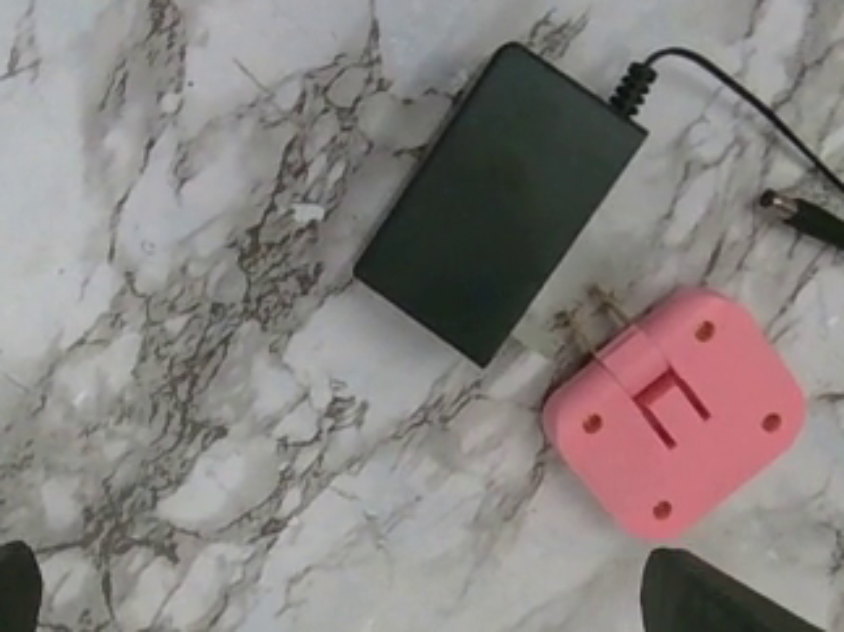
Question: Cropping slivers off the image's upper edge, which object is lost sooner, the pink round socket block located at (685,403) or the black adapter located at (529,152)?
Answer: the black adapter

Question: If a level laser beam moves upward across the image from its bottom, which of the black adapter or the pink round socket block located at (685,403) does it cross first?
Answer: the pink round socket block

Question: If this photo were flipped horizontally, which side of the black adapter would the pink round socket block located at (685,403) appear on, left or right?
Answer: left

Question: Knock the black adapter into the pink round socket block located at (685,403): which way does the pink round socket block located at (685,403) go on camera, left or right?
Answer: right

